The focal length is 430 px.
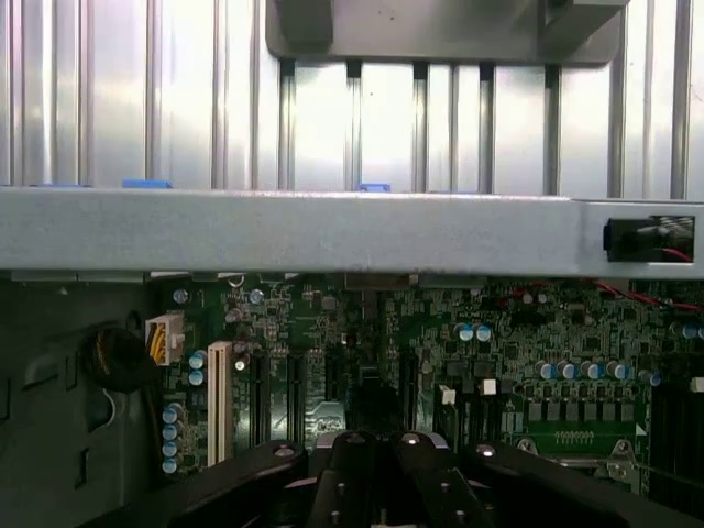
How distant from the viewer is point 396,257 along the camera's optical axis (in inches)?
3.47

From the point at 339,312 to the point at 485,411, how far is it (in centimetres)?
9.6

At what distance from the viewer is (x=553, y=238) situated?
0.089 meters

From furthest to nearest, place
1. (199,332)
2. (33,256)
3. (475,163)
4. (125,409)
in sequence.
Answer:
(475,163), (199,332), (125,409), (33,256)

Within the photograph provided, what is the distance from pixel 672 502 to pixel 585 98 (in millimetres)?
238

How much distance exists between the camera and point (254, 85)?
252 mm

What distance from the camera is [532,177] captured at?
0.842 ft

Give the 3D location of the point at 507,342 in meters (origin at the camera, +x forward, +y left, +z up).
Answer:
(0.239, -0.087, -0.041)

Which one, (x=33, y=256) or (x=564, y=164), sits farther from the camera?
(x=564, y=164)

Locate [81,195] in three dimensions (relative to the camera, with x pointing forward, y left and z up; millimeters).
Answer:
(86, 54, 15)

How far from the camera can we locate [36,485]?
0.501 ft

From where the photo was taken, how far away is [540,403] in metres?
0.238

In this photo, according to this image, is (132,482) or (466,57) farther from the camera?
(466,57)

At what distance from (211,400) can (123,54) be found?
204mm

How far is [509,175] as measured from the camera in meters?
0.257

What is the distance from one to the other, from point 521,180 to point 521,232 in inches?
7.32

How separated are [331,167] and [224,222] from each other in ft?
0.573

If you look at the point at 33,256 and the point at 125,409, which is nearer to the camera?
the point at 33,256

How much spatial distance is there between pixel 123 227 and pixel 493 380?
0.627 ft

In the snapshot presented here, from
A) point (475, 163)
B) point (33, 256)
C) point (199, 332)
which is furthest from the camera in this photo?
point (475, 163)

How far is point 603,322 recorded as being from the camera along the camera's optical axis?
24.0cm

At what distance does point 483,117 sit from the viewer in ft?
0.845

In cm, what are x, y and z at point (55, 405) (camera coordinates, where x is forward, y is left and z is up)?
(16.2, 11.2, -5.2)
